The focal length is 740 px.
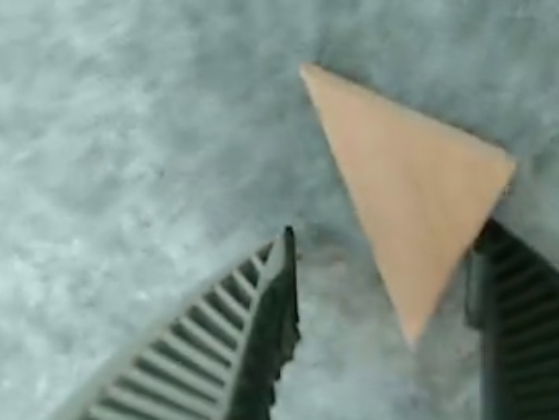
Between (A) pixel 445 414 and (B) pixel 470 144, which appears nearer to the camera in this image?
(B) pixel 470 144

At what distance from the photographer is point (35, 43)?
10.9 cm

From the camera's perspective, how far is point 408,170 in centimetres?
10.9

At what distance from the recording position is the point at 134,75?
0.110m

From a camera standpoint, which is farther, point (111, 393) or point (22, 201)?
point (22, 201)

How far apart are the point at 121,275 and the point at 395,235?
4.5 cm

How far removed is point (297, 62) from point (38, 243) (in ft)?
0.167

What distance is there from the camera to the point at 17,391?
13.6 cm

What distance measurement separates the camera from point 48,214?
121 millimetres

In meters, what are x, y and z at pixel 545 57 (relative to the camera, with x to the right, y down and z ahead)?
(0.038, -0.022, 0.103)

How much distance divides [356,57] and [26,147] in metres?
0.051

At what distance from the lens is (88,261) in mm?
124

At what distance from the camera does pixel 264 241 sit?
0.120m

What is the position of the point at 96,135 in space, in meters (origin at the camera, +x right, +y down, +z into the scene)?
(-0.027, -0.011, 0.114)

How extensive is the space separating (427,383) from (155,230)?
2.05 inches

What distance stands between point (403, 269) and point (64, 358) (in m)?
0.060

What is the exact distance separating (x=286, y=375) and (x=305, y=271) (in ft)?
0.067

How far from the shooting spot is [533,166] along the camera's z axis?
110 millimetres

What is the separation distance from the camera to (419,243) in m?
0.113

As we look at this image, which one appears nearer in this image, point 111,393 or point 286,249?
point 111,393

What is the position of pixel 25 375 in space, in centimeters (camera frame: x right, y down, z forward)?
(-4.3, 2.8, 13.5)
